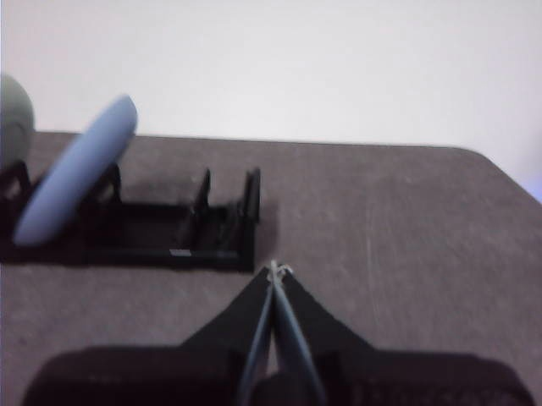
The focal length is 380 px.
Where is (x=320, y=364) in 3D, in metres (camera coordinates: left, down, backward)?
(-0.008, 0.030, -0.070)

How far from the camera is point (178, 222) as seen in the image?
0.498m

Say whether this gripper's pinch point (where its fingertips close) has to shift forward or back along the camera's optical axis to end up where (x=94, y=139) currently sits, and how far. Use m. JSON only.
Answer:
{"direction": "forward", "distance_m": 0.216}

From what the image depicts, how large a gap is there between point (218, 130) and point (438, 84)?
17.12 inches

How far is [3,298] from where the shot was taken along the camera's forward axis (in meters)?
0.373

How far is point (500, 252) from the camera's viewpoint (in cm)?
47.4

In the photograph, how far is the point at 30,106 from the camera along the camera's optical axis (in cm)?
46.1

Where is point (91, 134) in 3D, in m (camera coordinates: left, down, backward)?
(0.168, -0.061, -0.348)

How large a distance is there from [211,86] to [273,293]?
68.7 centimetres

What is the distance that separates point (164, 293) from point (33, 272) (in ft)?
0.482

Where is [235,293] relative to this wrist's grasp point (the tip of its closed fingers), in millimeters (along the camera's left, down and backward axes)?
(43, 69, -261)

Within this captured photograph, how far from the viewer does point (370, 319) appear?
1.219 feet

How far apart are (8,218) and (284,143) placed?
48.3 cm

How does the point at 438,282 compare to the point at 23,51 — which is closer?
the point at 438,282

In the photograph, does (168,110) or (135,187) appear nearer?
(135,187)

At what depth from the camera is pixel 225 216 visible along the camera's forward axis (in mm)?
495

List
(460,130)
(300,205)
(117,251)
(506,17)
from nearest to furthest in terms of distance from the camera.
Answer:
(117,251) → (300,205) → (506,17) → (460,130)

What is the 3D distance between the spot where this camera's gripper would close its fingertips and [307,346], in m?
0.053

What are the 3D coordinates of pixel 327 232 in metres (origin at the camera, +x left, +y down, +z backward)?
(-0.065, 0.040, -0.502)

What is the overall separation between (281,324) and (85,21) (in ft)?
2.500

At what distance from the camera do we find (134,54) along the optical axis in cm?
71.2

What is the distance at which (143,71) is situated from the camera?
2.384ft

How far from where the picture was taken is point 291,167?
67.4 cm

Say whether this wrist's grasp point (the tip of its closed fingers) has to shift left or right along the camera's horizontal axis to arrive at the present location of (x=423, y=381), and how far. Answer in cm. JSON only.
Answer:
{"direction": "right", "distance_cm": 2.1}

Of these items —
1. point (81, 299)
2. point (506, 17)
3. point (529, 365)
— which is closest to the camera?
point (529, 365)

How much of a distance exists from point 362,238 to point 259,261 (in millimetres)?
141

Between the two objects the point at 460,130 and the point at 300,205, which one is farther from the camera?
the point at 460,130
